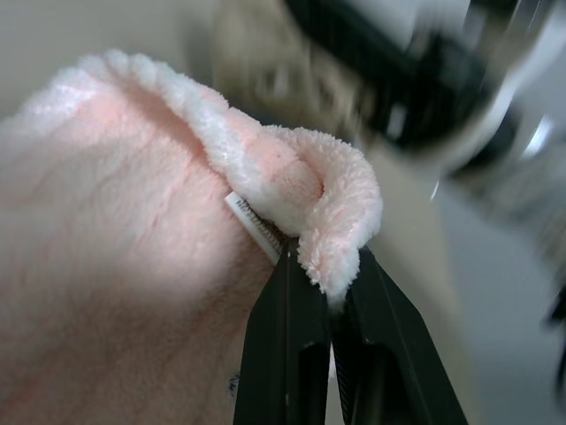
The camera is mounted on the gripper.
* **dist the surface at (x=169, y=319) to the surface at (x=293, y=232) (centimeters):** 3.6
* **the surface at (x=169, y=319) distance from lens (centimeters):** 8.2
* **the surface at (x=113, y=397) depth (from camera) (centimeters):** 7.5
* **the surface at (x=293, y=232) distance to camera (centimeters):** 8.7
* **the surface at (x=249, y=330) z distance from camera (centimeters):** 6.3
